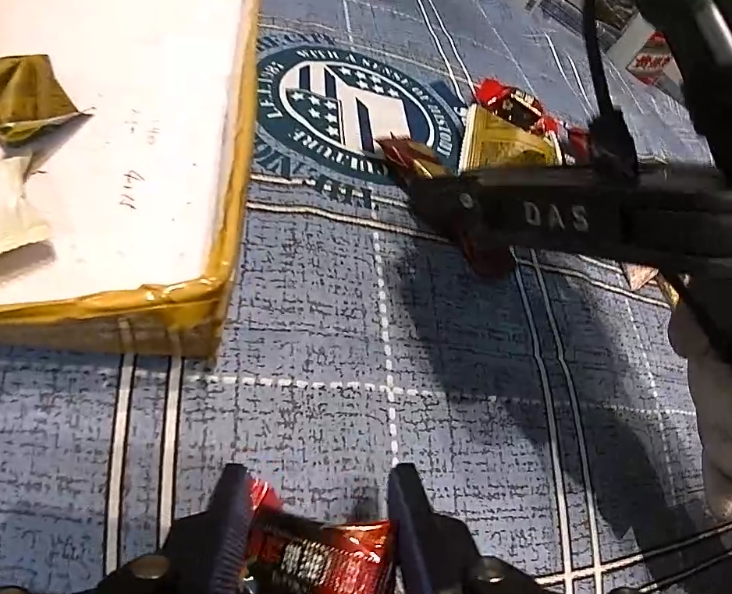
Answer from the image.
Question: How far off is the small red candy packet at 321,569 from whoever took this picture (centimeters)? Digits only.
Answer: 9.4

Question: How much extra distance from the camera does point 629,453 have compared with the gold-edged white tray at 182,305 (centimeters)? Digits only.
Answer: 8.5

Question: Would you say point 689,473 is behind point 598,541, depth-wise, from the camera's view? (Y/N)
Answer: Y

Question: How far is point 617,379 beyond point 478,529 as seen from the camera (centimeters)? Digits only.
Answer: 6.3

